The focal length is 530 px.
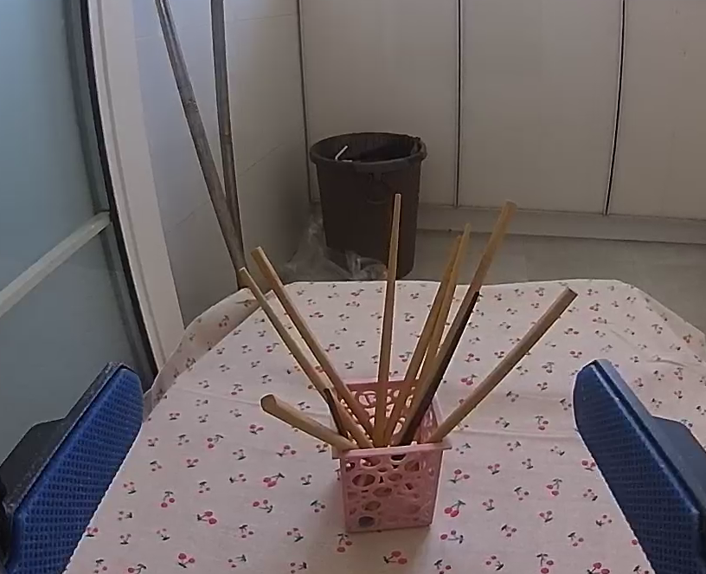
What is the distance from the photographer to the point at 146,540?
37.4cm

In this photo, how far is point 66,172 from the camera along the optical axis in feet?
1.378

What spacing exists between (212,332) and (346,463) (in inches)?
13.89

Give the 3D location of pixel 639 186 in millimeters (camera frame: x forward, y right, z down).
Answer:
(1236, 752, -245)

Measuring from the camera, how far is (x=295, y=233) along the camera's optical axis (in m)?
1.353

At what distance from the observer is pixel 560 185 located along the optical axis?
1.289 meters

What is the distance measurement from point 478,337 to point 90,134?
459 mm

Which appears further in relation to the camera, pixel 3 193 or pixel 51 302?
pixel 51 302

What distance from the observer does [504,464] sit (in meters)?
0.438

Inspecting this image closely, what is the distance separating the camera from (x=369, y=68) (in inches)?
48.97

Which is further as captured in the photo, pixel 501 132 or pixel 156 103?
pixel 501 132

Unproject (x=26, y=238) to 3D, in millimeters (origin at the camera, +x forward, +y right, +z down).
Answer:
(376, -267, -32)

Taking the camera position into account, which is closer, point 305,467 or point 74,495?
point 74,495

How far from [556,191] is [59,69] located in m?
1.208

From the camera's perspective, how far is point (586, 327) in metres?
0.589

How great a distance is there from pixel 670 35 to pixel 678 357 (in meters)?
0.938

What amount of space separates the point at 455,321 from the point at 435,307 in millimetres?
25

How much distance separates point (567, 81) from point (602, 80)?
92 mm

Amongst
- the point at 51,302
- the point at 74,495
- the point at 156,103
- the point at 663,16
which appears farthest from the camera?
the point at 663,16

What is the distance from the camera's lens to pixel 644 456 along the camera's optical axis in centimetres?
8.2

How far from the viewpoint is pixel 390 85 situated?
4.113 ft

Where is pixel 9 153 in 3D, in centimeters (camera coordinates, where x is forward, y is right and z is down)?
(34.5, -26.9, -9.5)

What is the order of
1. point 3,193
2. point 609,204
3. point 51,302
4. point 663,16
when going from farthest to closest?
point 609,204, point 663,16, point 51,302, point 3,193
